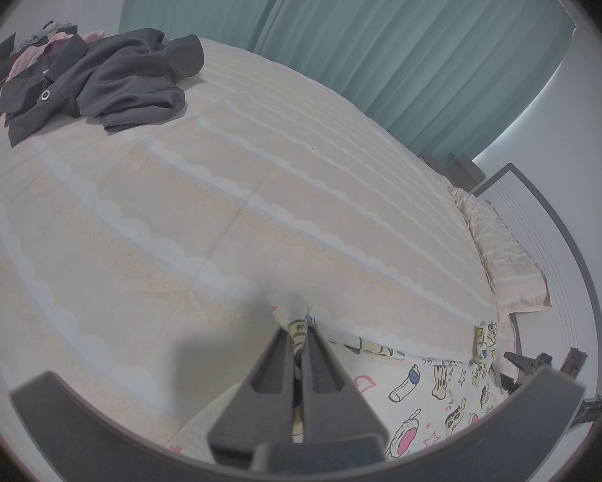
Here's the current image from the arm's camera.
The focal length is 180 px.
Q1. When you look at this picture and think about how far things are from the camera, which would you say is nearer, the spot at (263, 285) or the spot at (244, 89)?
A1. the spot at (263, 285)

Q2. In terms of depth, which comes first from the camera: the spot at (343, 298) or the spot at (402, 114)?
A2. the spot at (343, 298)

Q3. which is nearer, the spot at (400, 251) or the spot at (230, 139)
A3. the spot at (230, 139)

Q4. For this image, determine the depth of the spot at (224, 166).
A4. roughly 16 cm

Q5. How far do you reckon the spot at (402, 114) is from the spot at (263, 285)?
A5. roughly 140 cm

